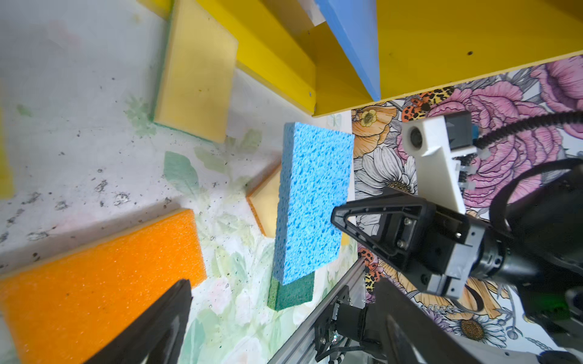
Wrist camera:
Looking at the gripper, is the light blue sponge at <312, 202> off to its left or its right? Hmm, right.
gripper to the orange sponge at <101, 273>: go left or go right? Left, judging by the image.
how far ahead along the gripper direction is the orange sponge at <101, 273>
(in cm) That'd be 3.8 cm.
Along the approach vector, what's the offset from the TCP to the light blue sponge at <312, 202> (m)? About 0.081 m.
